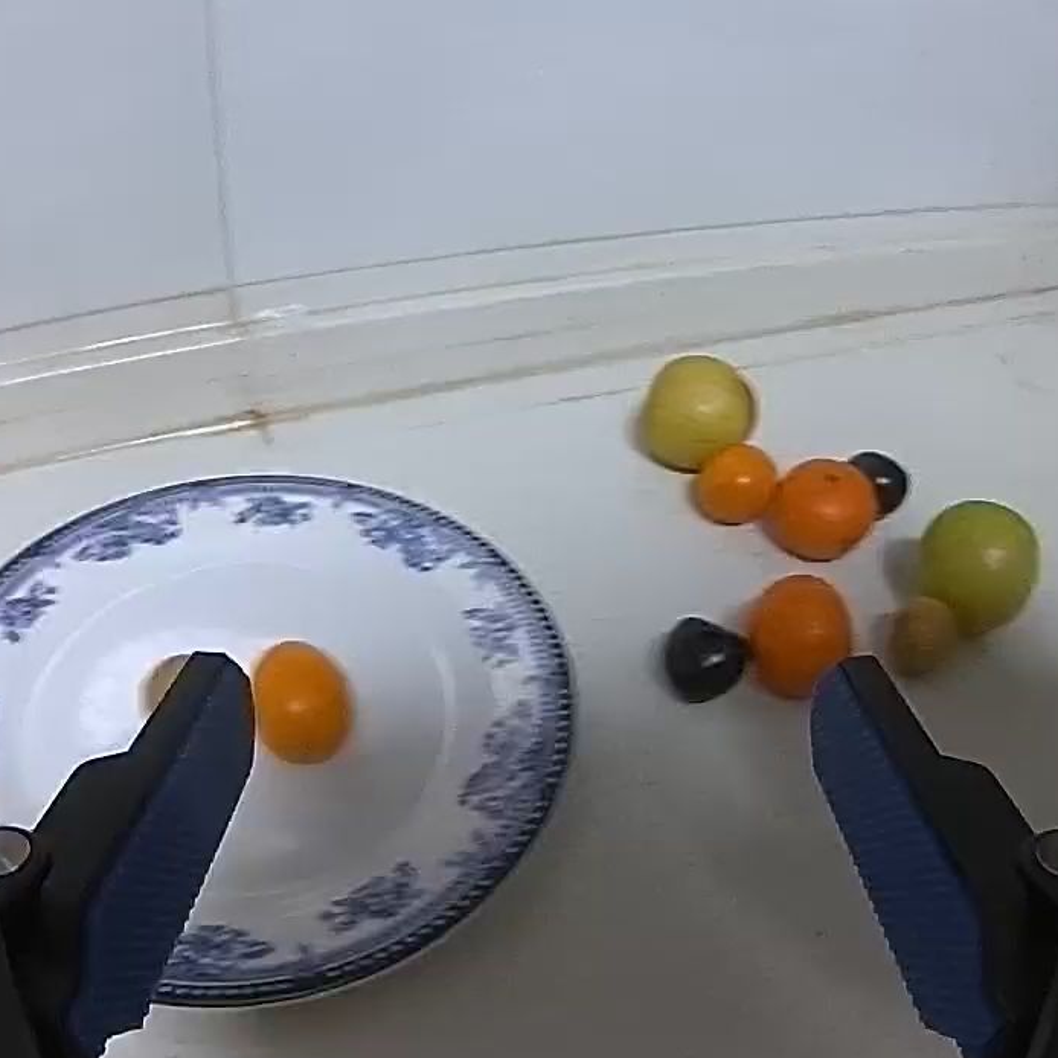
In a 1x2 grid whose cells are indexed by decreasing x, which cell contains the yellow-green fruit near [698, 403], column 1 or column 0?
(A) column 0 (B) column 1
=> (A)
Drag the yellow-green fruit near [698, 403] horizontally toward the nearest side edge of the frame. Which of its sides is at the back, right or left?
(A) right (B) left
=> (B)
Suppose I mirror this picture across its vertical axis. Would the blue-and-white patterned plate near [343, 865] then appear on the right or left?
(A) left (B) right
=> (B)
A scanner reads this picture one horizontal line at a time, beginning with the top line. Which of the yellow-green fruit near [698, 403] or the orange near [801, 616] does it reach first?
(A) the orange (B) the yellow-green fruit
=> (B)
